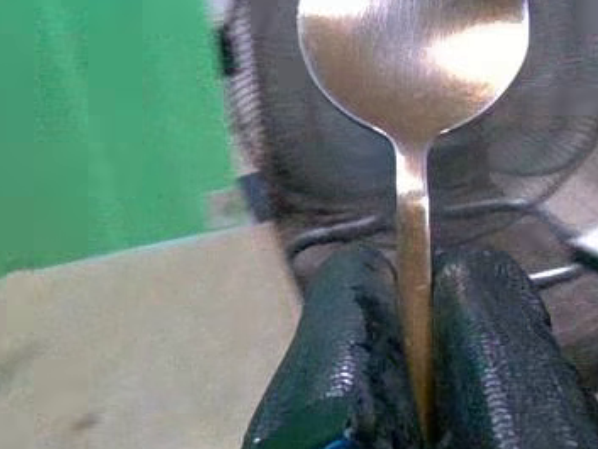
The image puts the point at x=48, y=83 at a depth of 40.4 cm.
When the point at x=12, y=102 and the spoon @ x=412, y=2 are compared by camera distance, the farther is the point at x=12, y=102.
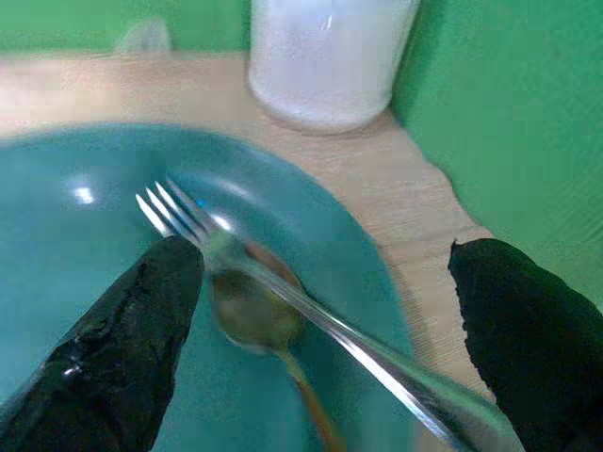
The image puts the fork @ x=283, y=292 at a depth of 15.3 cm.
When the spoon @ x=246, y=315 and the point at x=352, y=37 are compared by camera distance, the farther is the point at x=352, y=37.
